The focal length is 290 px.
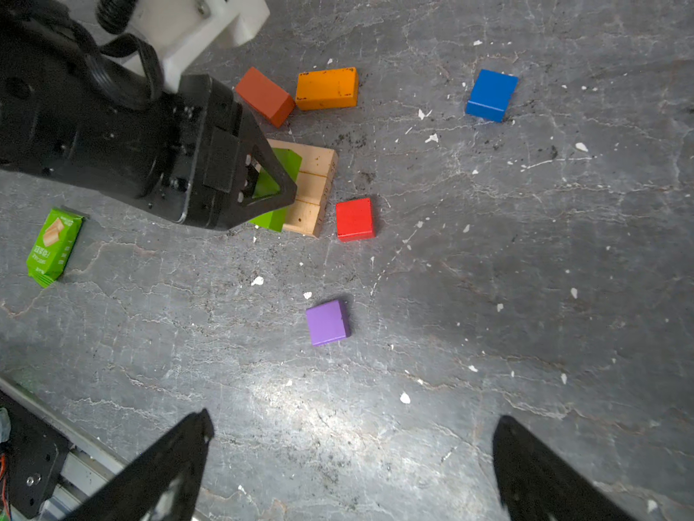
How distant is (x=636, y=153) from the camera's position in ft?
0.694

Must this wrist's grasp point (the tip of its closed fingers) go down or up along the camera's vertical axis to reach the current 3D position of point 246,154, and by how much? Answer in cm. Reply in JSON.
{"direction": "up", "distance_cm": 10.8}

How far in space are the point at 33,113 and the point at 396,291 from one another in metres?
0.216

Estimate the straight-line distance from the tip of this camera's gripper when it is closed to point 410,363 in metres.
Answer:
0.146

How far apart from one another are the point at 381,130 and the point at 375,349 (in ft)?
0.598

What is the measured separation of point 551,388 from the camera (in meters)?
0.202

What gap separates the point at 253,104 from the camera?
0.292 meters

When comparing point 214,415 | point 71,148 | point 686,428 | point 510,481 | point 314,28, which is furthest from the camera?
point 314,28

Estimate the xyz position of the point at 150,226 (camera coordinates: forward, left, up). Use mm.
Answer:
(321, 214, 34)

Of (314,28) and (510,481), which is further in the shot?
(314,28)

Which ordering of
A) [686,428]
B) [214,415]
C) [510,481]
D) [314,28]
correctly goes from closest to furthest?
1. [510,481]
2. [686,428]
3. [214,415]
4. [314,28]

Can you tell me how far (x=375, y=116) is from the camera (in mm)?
271

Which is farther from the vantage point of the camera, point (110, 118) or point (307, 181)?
point (307, 181)

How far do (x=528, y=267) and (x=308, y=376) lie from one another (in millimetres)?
193

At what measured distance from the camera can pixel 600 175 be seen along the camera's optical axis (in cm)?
21.5

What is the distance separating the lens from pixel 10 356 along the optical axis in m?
0.346

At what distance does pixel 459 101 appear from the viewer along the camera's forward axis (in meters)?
0.253

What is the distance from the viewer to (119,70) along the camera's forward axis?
0.130 metres

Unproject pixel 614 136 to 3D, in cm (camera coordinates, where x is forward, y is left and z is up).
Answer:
(21.7, -20.1, 8.7)

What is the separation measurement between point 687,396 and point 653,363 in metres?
0.023

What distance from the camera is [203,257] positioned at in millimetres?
296

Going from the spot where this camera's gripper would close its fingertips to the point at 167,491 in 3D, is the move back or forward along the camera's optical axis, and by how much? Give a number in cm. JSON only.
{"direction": "back", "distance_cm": 1.9}

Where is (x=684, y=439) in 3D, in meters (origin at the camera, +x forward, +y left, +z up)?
(0.179, -0.211, -0.104)

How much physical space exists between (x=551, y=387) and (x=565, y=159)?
0.160 meters

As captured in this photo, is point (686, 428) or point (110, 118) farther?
point (686, 428)

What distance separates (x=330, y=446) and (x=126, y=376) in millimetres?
222

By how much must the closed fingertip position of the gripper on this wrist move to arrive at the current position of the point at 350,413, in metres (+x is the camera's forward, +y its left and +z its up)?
(0.140, -0.002, -0.065)
